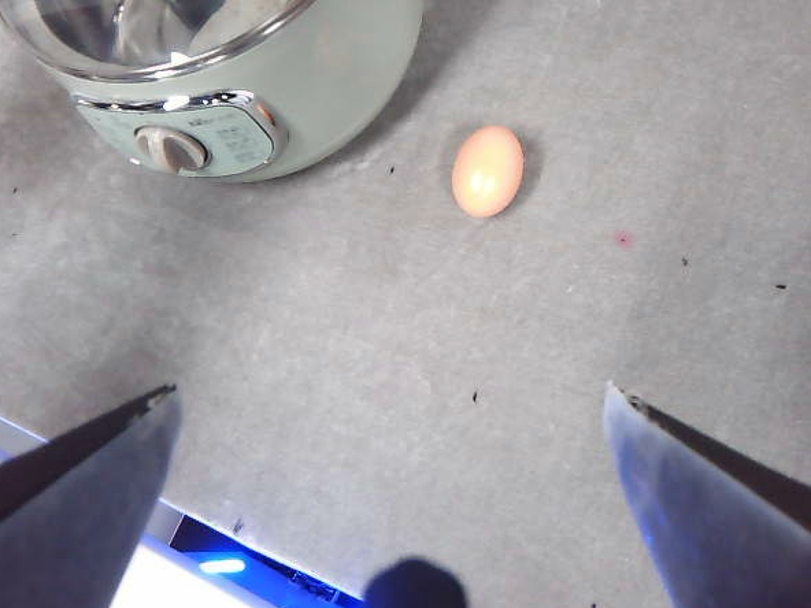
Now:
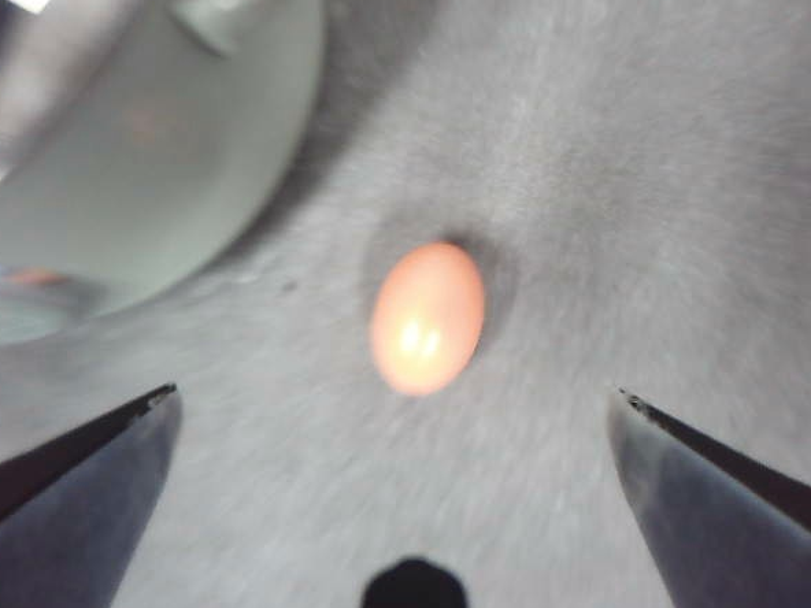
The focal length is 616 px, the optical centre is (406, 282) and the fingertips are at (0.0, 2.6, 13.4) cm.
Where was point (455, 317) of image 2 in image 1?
[505, 170]
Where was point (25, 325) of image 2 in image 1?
[251, 149]
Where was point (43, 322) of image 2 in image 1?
[261, 148]
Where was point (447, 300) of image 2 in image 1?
[500, 159]
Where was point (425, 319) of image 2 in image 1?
[485, 169]
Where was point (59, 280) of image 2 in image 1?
[271, 118]
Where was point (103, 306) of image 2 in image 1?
[284, 155]
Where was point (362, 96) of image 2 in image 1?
[441, 55]
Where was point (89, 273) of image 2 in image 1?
[286, 116]
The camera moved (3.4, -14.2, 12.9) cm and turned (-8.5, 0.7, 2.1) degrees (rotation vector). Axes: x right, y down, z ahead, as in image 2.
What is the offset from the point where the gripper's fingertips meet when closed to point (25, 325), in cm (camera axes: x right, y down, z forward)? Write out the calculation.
In image 1: (251, 149)
Lens distortion: small
Corrected for the turn = (251, 149) rotated by (8.5, -0.7, -2.1) degrees = (229, 55)
Parallax in y = 55 − 325 = -270 px
Pixels from centre = 55 − 282 = -227 px
Depth = (focal length × move down − pixels from centre × move ahead) / parallax = (616 × (-14.2) − (-227) × 12.9) / (-270) = (-8747.2 − (-2928.3)) / (-270) = -5818.9 / (-270) = 21.6 cm
Right of the camera = (x − centre x) × depth / focal length = (25 − 406) × 21.6 / 616 = -13.4 cm
Down from the camera = (y − centre y) × depth / focal length = (325 − 282) × 21.6 / 616 = 1.5 cm
Offset = (right, down, depth) − fingertips = (-13.4, 1.5, 21.6) − (0.0, 2.6, 13.4) = (-13.4, -1.1, 8.2) cm
Is that point where the fingertips would close? no
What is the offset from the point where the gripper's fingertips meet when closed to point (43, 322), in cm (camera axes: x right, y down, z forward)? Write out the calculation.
In image 1: (261, 148)
Lens distortion: small
Corrected for the turn = (261, 148) rotated by (8.5, -0.7, -2.1) degrees = (240, 54)
Parallax in y = 54 − 322 = -268 px
Pixels from centre = 54 − 282 = -228 px
Depth = (focal length × move down − pixels from centre × move ahead) / parallax = (616 × (-14.2) − (-228) × 12.9) / (-268) = (-8747.2 − (-2941.2)) / (-268) = -5806 / (-268) = 21.7 cm
Right of the camera = (x − centre x) × depth / focal length = (43 − 406) × 21.7 / 616 = -12.8 cm
Down from the camera = (y − centre y) × depth / focal length = (322 − 282) × 21.7 / 616 = 1.4 cm
Offset = (right, down, depth) − fingertips = (-12.8, 1.4, 21.7) − (0.0, 2.6, 13.4) = (-12.8, -1.2, 8.3) cm
Is that point where the fingertips would close? no
